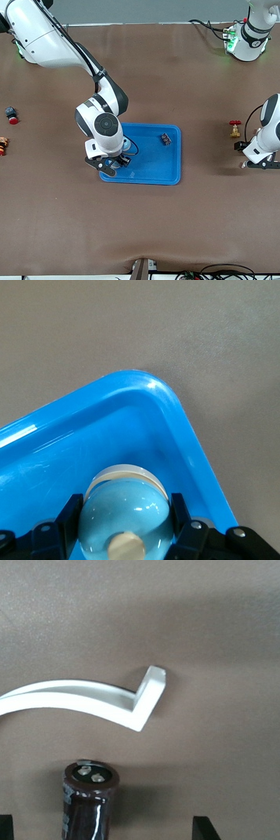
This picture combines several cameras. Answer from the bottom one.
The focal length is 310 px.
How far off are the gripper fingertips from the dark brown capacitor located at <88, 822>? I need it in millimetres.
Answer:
16 millimetres
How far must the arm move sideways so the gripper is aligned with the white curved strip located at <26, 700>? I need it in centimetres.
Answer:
3.3 centimetres left
